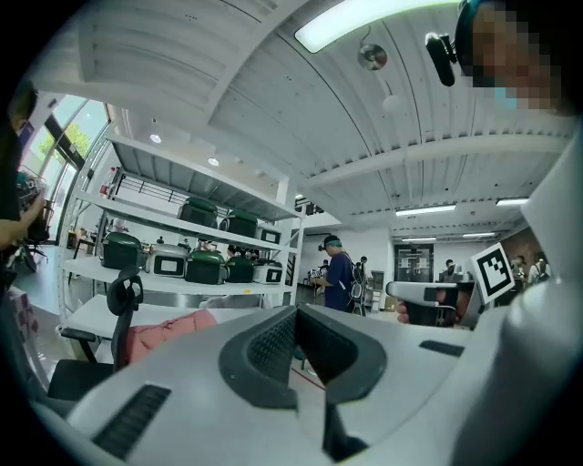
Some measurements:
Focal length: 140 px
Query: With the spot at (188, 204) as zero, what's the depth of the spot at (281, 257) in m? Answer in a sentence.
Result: Along the optical axis, the spot at (281, 257) is offset behind the spot at (188, 204) by 0.94 m.
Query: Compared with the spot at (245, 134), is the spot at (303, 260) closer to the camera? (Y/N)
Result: N
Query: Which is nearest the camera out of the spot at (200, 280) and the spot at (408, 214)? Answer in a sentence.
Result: When the spot at (200, 280) and the spot at (408, 214) are compared by distance to the camera, the closer is the spot at (200, 280).
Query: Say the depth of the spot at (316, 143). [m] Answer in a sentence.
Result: In this image, the depth of the spot at (316, 143) is roughly 1.57 m.
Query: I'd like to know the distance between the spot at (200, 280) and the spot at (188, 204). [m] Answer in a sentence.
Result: Going straight from the spot at (200, 280) to the spot at (188, 204) covers 0.59 m.
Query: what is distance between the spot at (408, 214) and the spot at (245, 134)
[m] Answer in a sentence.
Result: The actual distance between the spot at (408, 214) and the spot at (245, 134) is close to 2.94 m.
